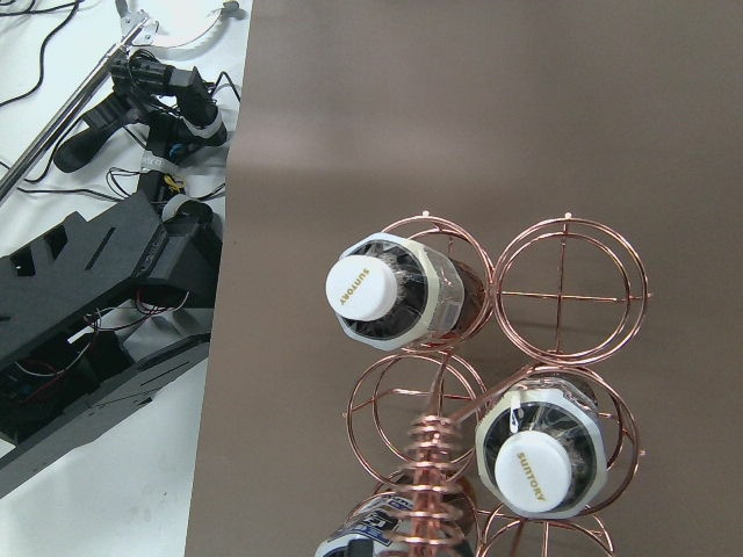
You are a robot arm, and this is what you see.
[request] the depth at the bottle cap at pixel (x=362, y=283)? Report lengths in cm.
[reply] 27.3
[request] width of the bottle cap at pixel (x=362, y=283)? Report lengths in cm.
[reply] 3.7
